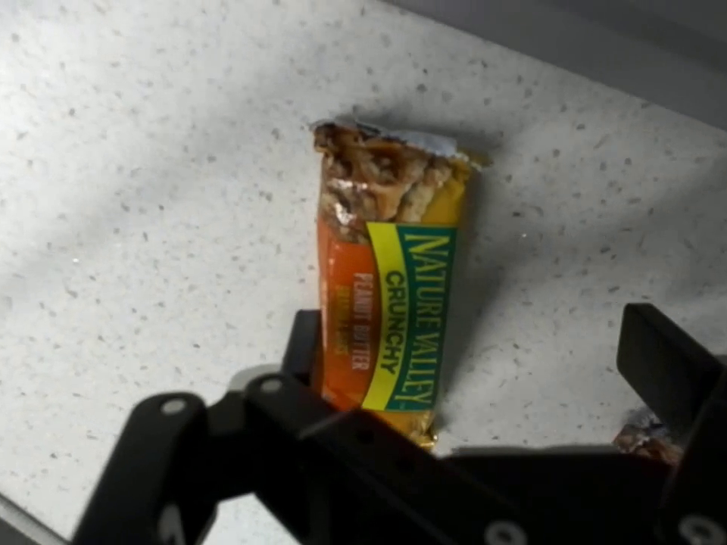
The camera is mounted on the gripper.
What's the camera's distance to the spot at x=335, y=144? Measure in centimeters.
14.9 cm.

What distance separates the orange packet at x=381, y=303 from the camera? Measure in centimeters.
16.4 cm.

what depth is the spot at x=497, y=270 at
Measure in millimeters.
185 mm.

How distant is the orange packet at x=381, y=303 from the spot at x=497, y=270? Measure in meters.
0.046 m.

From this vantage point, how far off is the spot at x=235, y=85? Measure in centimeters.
16.0 cm.

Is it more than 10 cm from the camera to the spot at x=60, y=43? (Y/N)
Y.

